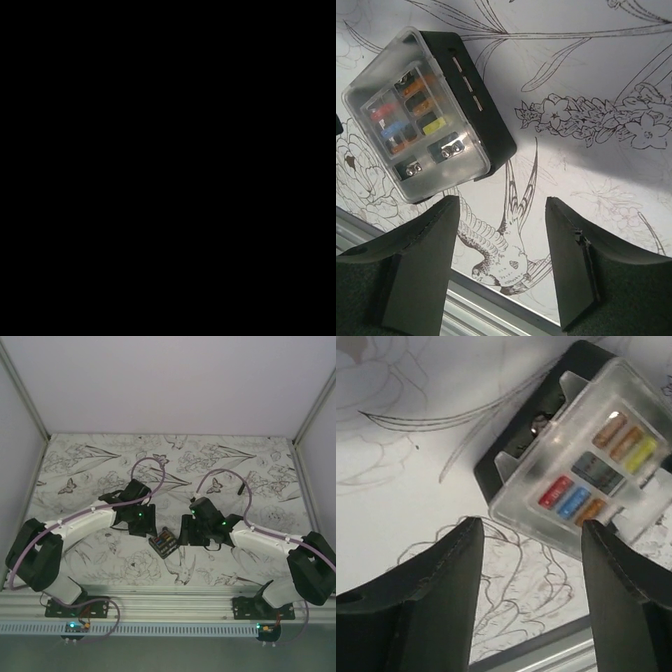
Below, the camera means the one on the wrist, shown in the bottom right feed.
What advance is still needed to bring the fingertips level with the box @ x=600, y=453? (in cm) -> To be level with the box @ x=600, y=453, the gripper must still advance 3.6 cm.
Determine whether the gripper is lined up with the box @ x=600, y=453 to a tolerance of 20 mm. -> Nope
